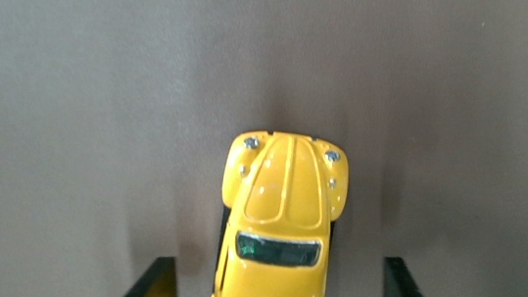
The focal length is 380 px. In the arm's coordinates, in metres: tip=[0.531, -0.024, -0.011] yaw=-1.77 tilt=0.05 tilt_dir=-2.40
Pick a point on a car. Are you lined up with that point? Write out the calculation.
Car: at (280, 256)
Going straight down, the gripper lands at: (280, 266)
Offset right in the image ≈ 0.001 m
Offset up in the image ≈ 0.021 m
Image right, in the arm's axes = (cos(yaw), sin(yaw)) = (cos(-1.77), sin(-1.77)) = (-0.198, -0.980)
Image up, in the arm's axes = (-sin(yaw), cos(yaw)) = (0.980, -0.198)
Move = offset right × image right + offset up × image up = 0.001 × (-0.198, -0.980) + 0.021 × (0.980, -0.198) = (0.020, -0.005) m
Goal = tip + move = (0.531, -0.024) + (0.020, -0.005) = (0.551, -0.029) m
Length of the move = √(0.020² + (-0.005)²) = 0.021 m
Lined up (within 0.02 m)? 0.021 ≥ 0.02, so no
